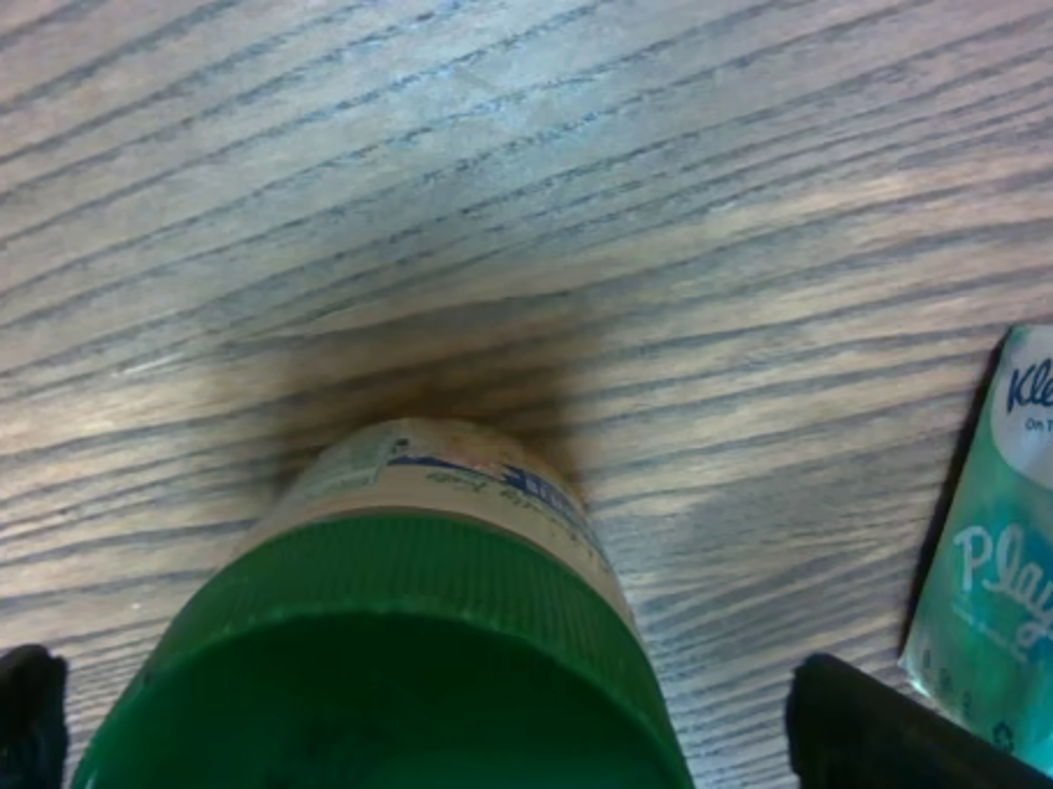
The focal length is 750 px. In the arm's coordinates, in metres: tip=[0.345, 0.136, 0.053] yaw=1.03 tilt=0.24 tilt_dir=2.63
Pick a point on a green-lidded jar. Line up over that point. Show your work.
Green-lidded jar: pixel (393, 685)
Where the gripper would land: (443, 690)
Error right in the picture ~ -0.004 m
Error up in the picture ~ 0.016 m
Picture right, in the arm's axes = (cos(yaw), sin(yaw)) = (cos(1.03), sin(1.03)) = (0.515, 0.857)
Picture up, in the arm's axes = (-sin(yaw), cos(yaw)) = (-0.857, 0.515)
Move = error right * picture right + error up * picture up = -0.004 * (0.515, 0.857) + 0.016 * (-0.857, 0.515) = (-0.016, 0.005) m
New position = tip + move = (0.345, 0.136) + (-0.016, 0.005) = (0.329, 0.141) m
Length of the move = sqrt((-0.016)**2 + 0.005**2) = 0.017 m
Lined up to begin with (within 0.02 m)? 0.017 < 0.02, so yes
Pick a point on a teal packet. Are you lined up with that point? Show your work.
Teal packet: pixel (1047, 657)
Where the gripper would land: (443, 690)
Error right in the picture ~ 0.095 m
Error up in the picture ~ -0.006 m, ignoring height (the point only appears above the landing spot because of the viewpoint)
Picture right, in the arm's axes = (cos(yaw), sin(yaw)) = (cos(1.03), sin(1.03)) = (0.515, 0.857)
Picture up, in the arm's axes = (-sin(yaw), cos(yaw)) = (-0.857, 0.515)
Move = error right * picture right + error up * picture up = 0.095 * (0.515, 0.857) + (-0.006) * (-0.857, 0.515) = (0.054, 0.078) m
New position = tip + move = (0.345, 0.136) + (0.054, 0.078) = (0.399, 0.214) m
Length of the move = sqrt(0.054**2 + 0.078**2) = 0.095 m
Lined up (within 0.02 m)? 0.095 >= 0.02, so no
